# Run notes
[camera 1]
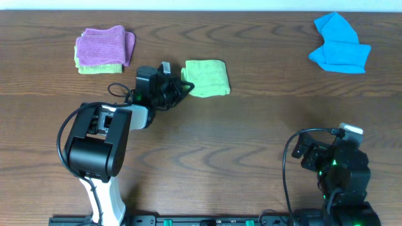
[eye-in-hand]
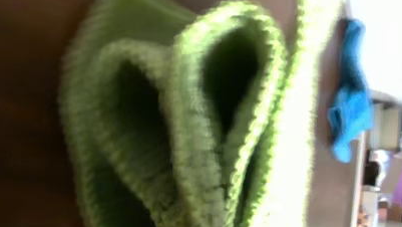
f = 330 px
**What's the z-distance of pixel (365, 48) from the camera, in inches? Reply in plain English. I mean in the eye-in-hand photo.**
From where the picture was taken, pixel (365, 48) is about 31.5 inches away.

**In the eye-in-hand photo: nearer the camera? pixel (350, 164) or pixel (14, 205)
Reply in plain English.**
Depth-wise, of pixel (350, 164) and pixel (14, 205), the nearer is pixel (14, 205).

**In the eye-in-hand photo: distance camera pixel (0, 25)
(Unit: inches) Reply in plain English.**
The camera sees pixel (0, 25) at a depth of 3.1 inches.

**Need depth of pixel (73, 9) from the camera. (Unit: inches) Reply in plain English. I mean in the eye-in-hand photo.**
The camera sees pixel (73, 9) at a depth of 3.8 inches.

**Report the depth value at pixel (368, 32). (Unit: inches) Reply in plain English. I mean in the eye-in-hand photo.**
The depth of pixel (368, 32) is 28.3 inches.

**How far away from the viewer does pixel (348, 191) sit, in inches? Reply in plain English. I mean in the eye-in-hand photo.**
Pixel (348, 191) appears at a camera distance of 31.3 inches.

